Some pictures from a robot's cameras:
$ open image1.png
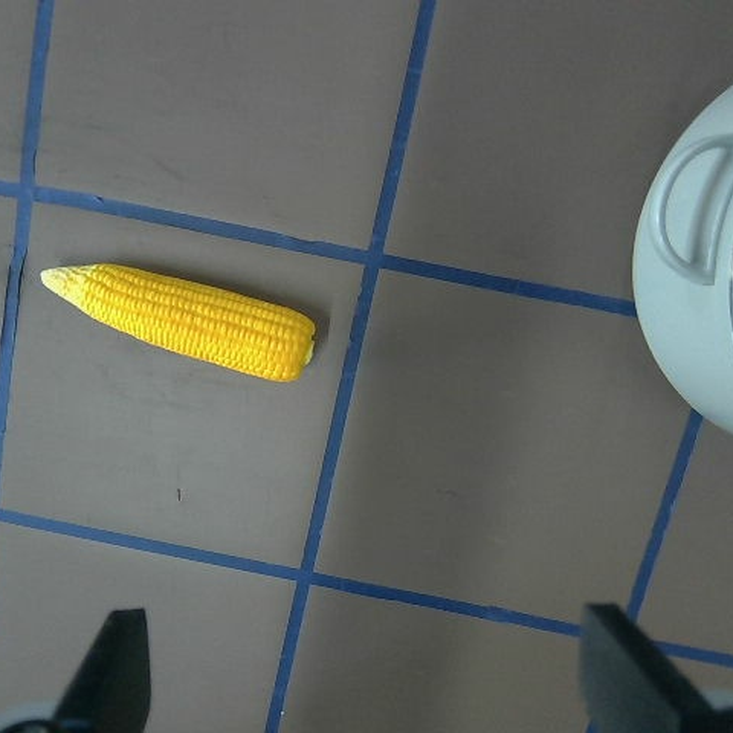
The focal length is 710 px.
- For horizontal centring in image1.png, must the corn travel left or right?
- Right
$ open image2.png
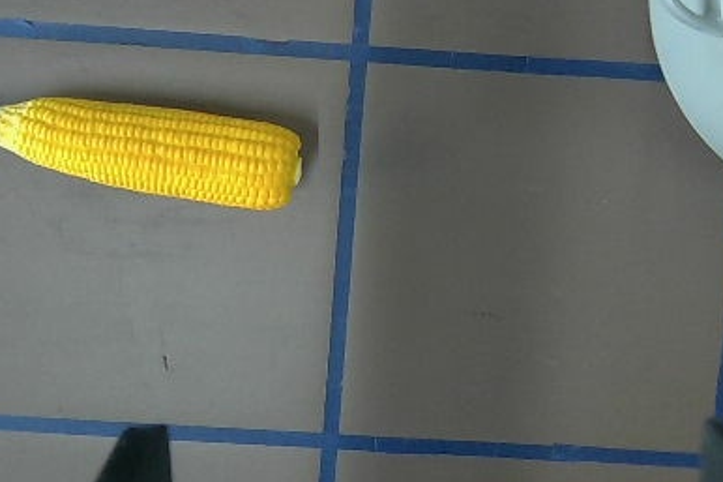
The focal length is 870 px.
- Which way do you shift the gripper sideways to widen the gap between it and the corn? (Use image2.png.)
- Right
